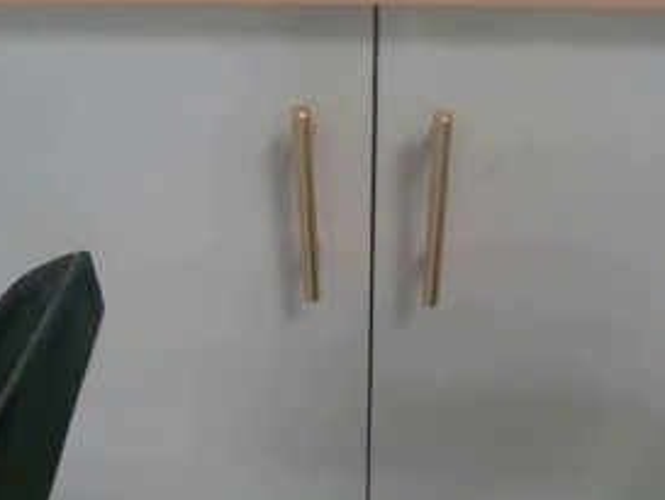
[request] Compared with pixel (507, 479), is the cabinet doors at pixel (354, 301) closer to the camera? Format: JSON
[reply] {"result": true}
